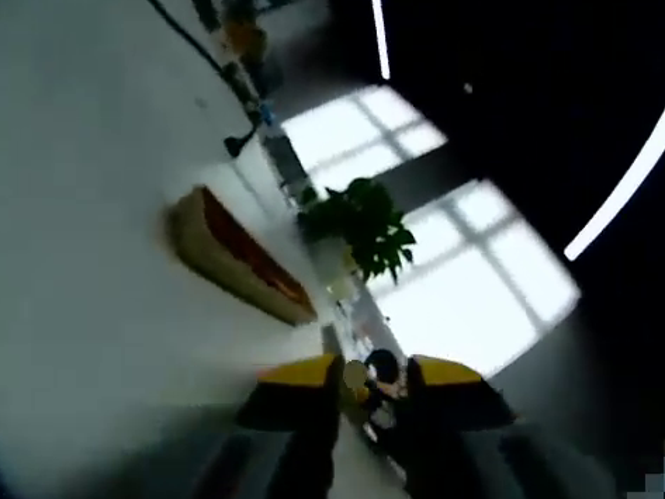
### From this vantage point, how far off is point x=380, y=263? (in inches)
That's 41.0 inches.

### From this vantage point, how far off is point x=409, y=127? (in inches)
That's 138.2 inches.

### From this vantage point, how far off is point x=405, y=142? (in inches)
That's 133.9 inches.

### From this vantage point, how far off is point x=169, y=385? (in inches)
That's 3.8 inches.

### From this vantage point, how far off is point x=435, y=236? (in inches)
That's 108.8 inches.

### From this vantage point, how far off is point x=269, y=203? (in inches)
That's 25.0 inches.

